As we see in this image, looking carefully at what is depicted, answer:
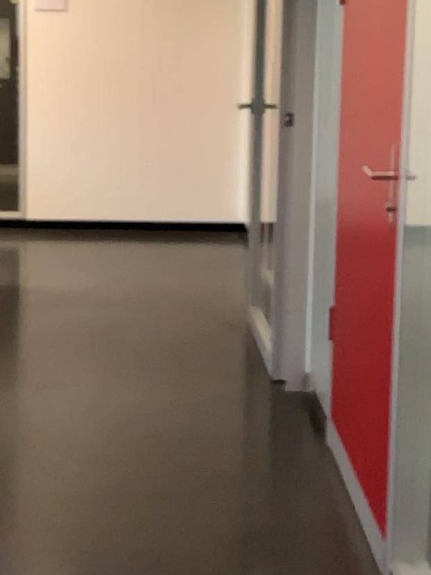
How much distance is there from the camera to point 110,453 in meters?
3.78

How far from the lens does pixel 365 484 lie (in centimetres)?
326

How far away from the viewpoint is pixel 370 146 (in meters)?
3.21

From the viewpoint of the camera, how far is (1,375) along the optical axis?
4.53m

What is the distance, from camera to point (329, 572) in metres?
3.06

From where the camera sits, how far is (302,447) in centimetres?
388

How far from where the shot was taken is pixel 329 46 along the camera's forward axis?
3.63 meters

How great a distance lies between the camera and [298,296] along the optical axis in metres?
4.17

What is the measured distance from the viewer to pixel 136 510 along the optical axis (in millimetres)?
3365
